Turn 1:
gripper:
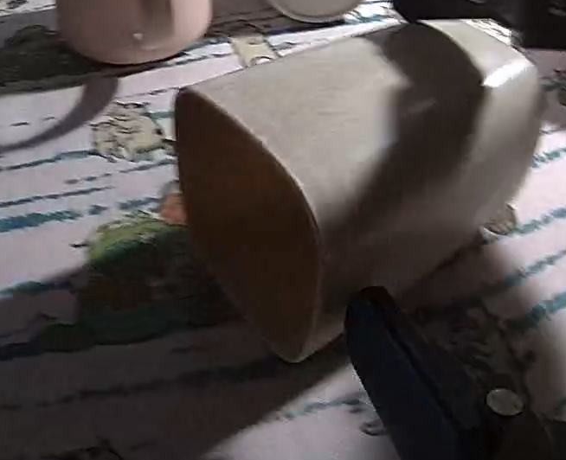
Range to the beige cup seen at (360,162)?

About 0.112 metres.

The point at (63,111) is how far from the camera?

I'd say 0.216 metres.

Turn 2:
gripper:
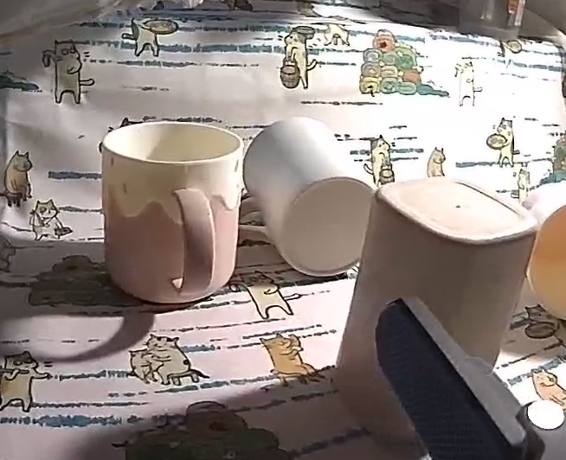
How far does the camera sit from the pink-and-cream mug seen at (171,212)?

The depth is 0.269 metres.

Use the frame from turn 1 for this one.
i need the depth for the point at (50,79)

About 0.230 metres from the camera.

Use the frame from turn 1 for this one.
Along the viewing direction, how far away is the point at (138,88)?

About 0.230 metres from the camera.

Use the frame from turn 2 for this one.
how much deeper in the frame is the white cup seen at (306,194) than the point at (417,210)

It's 0.118 metres deeper.

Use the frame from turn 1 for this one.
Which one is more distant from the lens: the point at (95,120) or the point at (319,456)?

That's the point at (95,120).

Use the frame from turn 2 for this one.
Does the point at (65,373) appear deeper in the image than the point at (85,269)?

No

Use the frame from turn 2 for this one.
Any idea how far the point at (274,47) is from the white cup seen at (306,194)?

~0.172 metres

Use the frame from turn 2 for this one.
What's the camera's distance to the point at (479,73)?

Maybe 0.517 metres.

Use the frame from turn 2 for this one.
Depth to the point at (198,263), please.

I'd estimate 0.251 metres.

